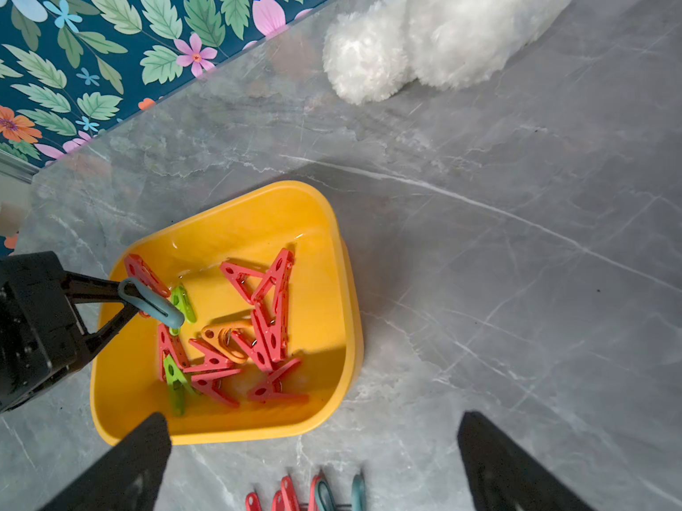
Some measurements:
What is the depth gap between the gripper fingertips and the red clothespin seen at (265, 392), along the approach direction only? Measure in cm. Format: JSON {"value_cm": 11.3}
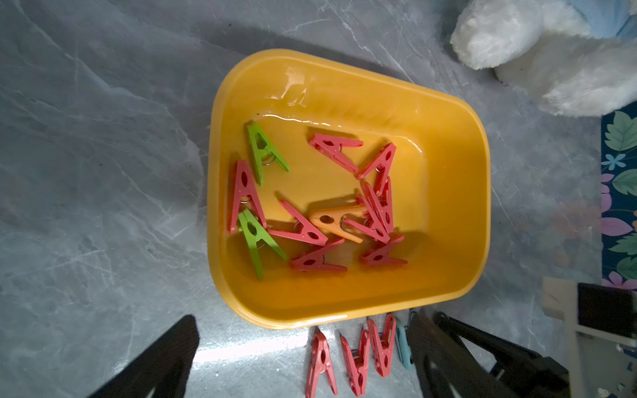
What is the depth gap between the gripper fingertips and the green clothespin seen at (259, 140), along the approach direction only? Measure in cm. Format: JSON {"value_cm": 13.4}
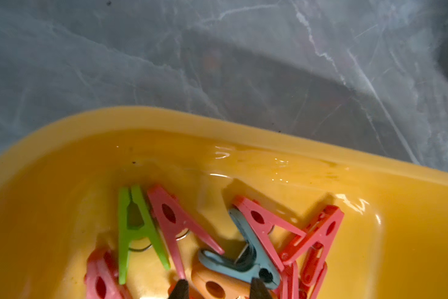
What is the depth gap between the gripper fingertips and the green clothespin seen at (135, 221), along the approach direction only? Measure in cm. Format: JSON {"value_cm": 2.7}
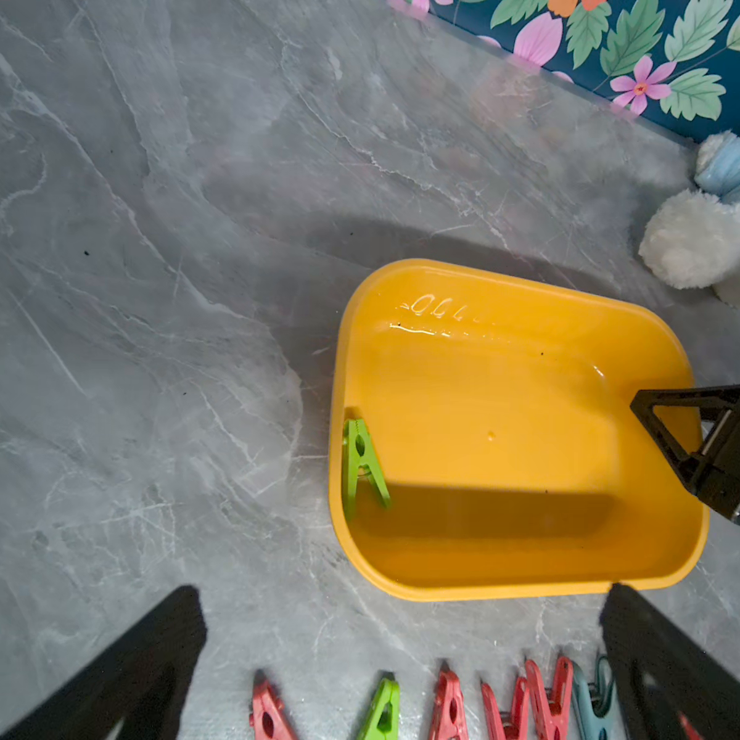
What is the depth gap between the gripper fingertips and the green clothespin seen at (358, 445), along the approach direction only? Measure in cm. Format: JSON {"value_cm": 13.6}
